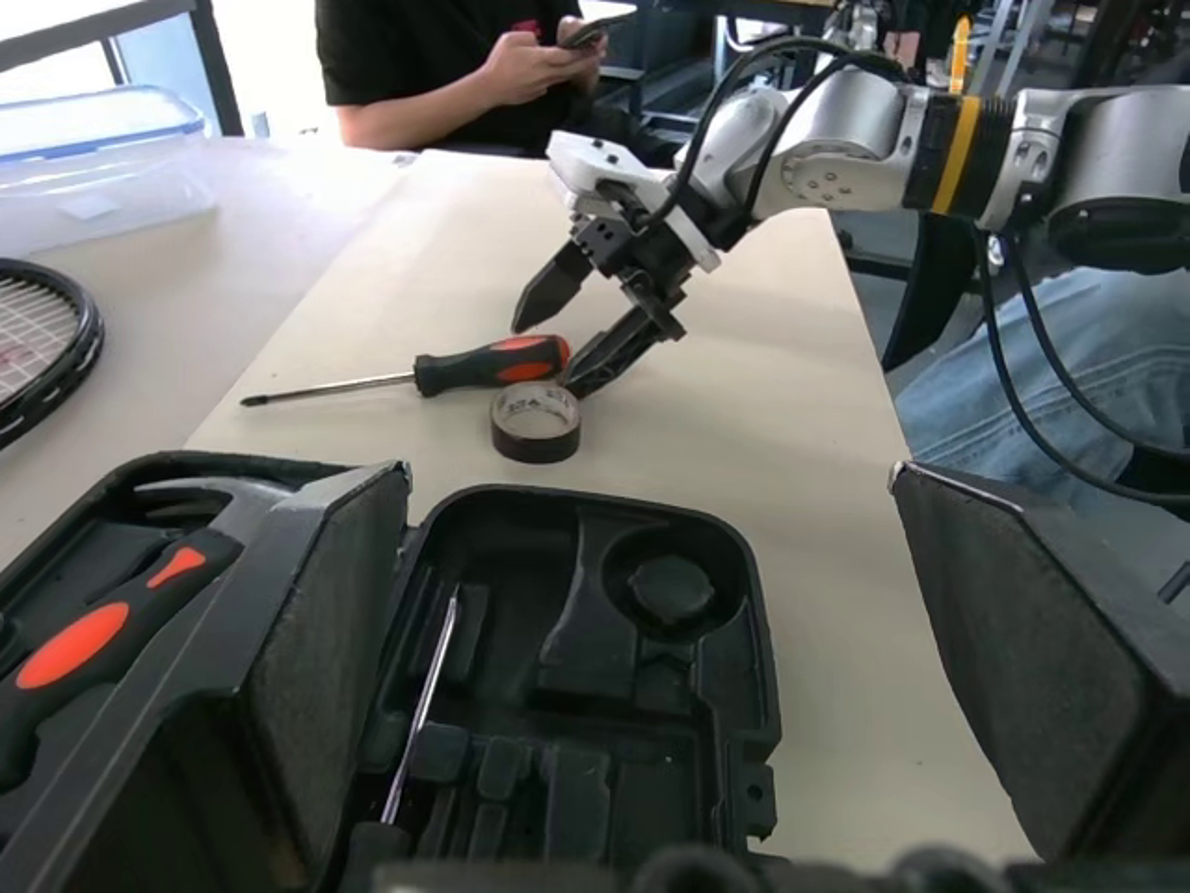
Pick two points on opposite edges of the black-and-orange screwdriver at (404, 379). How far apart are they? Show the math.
Actual size ≈ 18.5 cm
Edges: (246, 407), (569, 351)
Size in pixels = √((569 - 246)² + (407 - 351)²) = 328 px
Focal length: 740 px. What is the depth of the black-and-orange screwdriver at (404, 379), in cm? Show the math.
Depth = focal length × actual size / size in pixels = 740 × 18.5 / 328 = 41.7 cm
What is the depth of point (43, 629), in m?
0.265
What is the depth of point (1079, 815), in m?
0.066
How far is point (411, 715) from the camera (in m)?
0.251
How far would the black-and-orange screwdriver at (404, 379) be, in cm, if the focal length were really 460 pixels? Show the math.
Depth = focal length × actual size / size in pixels = 460 × 18.5 / 328 = 25.9 cm
